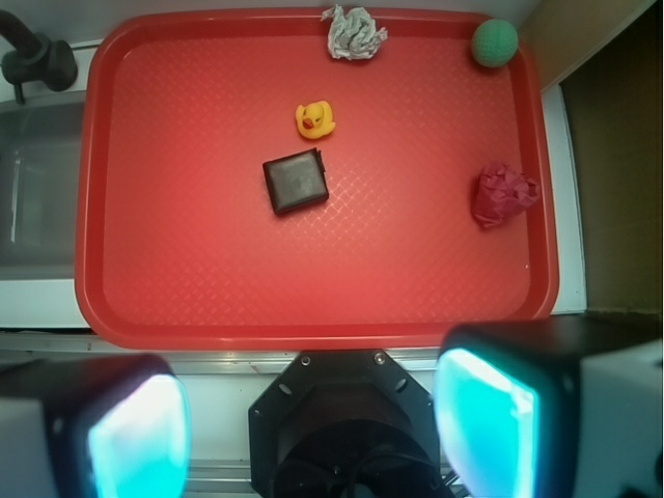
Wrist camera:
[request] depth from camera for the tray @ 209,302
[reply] about 28.9 cm
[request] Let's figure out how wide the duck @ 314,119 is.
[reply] about 3.2 cm
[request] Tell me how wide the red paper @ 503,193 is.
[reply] about 4.9 cm
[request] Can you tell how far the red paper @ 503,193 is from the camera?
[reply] about 26.5 cm
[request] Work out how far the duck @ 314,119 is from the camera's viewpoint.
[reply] about 28.0 cm
